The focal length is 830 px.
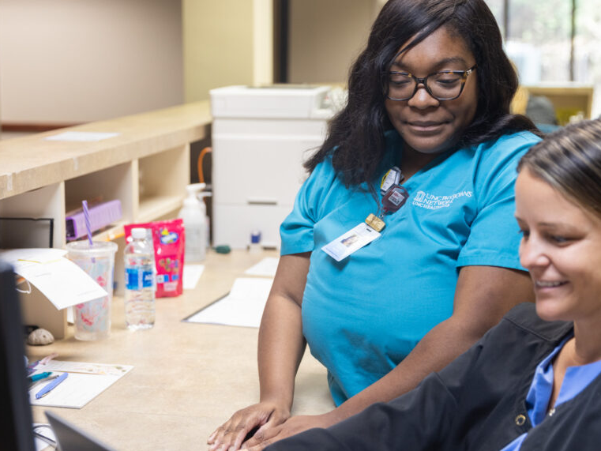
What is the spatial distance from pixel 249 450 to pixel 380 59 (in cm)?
66

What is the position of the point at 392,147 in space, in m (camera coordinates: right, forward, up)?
(0.16, 1.49, 0.14)

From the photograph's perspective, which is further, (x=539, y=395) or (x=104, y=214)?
(x=104, y=214)

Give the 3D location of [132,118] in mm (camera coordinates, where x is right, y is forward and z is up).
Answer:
(-605, 2960, 386)

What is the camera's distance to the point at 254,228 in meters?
2.71

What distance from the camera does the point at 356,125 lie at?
58.5 inches

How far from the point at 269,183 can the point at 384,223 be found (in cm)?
134

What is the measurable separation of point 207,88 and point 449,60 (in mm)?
2980

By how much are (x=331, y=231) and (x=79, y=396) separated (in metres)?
0.53

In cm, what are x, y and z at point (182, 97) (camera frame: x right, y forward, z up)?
(-106, 739, 115)

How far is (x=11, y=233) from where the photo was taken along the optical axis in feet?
5.92

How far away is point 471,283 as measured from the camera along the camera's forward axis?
1268 millimetres

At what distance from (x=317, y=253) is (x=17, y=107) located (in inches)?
266

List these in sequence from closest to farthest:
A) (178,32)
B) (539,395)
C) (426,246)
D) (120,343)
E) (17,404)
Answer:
(17,404) < (539,395) < (426,246) < (120,343) < (178,32)

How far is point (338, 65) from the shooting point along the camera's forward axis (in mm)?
7652

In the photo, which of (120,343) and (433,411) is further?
(120,343)

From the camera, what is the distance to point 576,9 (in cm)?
1045

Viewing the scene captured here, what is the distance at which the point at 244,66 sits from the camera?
163 inches

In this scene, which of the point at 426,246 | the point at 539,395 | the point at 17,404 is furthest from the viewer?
the point at 426,246

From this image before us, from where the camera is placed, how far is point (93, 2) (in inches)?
288

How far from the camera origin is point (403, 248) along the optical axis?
1333 millimetres

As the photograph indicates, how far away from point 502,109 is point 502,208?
22 cm

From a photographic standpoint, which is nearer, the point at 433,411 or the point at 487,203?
the point at 433,411
